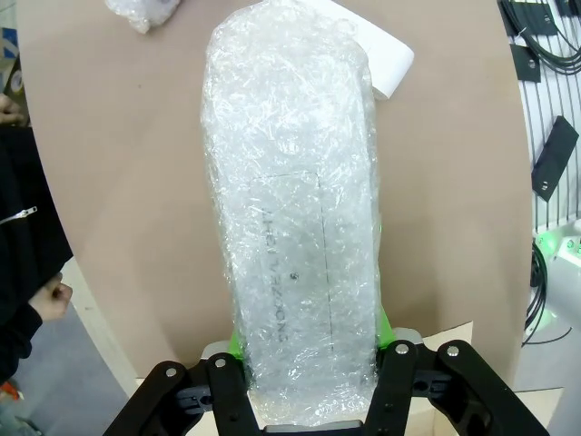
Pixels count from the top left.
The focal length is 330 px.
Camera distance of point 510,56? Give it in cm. 28.3 cm
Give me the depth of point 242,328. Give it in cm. 10.7 cm
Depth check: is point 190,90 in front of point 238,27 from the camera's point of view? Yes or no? No
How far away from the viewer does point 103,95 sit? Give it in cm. 31.5 cm
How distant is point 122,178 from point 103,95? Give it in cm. 10.0 cm
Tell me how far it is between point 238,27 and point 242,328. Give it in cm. 9.8 cm
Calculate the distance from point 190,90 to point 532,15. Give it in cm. 55.5 cm
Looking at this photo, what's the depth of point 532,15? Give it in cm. 35.9 cm
